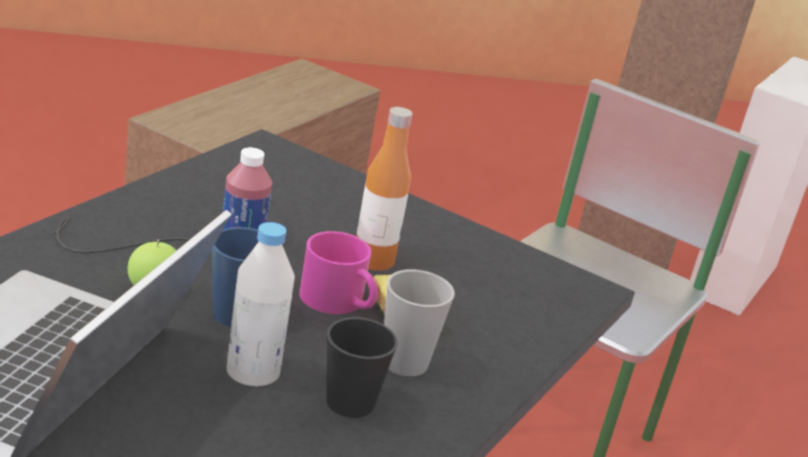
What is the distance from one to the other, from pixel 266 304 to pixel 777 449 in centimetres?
212.1

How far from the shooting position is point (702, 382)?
3.24m

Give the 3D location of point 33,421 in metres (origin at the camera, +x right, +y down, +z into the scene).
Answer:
(-0.356, 0.186, 1.107)

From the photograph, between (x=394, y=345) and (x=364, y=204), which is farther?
(x=364, y=204)

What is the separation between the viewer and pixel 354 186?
72.54 inches

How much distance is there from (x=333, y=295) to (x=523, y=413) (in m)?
0.29

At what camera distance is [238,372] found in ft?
4.38

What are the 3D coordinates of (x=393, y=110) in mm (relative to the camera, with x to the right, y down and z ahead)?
(-15, -157, 1537)

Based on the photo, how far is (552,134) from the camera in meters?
4.66

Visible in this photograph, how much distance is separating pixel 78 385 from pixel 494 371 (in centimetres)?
52.7

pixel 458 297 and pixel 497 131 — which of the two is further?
pixel 497 131

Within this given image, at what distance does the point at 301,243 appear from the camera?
5.418ft

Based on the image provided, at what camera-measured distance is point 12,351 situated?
1298 mm

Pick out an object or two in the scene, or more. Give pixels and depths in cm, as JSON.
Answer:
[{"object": "laptop", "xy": [90, 352], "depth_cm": 112.2}]

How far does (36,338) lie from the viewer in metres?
1.33

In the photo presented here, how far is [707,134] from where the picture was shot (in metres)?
2.61

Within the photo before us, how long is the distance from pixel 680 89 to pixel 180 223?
2087 mm

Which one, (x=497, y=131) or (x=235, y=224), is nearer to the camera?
(x=235, y=224)
